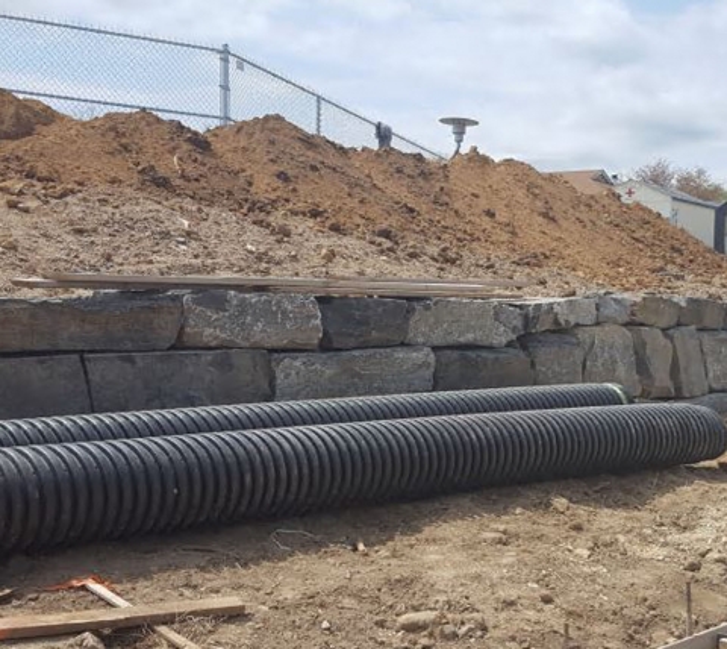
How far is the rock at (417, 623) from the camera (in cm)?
404.3
